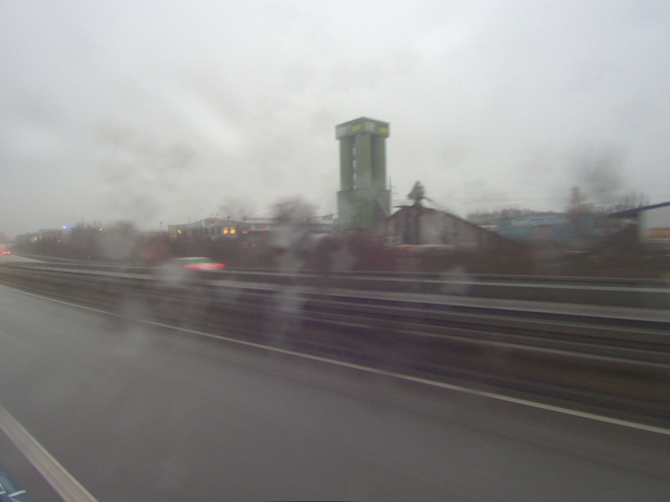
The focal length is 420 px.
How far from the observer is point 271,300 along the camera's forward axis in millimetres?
8235

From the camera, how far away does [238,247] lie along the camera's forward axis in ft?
145

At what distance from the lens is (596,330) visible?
4834 mm

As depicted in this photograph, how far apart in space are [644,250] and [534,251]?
171 inches

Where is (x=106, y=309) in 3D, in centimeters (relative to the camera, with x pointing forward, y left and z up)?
(1221, 686, -171)

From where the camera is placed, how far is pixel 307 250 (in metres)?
33.8

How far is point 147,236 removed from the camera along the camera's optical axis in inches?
2250

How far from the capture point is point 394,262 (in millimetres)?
23560

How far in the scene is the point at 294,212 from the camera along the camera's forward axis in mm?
34744

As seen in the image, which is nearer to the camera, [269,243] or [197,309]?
[197,309]

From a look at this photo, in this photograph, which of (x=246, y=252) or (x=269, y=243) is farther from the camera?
(x=246, y=252)

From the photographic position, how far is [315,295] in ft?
27.7

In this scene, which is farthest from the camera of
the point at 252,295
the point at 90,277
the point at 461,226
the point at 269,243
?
the point at 461,226

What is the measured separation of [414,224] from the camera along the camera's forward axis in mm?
75461

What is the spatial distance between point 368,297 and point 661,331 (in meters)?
4.11

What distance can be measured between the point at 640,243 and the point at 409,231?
55.6 meters

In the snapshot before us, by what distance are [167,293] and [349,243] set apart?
2047 centimetres

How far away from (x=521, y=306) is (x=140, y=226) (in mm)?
69255

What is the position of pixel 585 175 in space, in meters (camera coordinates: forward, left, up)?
(19.65, -11.39, 3.36)

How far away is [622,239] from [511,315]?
61.6 feet

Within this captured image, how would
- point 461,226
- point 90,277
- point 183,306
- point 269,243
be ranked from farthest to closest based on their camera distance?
point 461,226, point 269,243, point 90,277, point 183,306

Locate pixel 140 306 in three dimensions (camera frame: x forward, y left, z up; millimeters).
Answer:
(11446, 5447, -1507)

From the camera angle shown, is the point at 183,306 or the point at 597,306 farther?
the point at 183,306
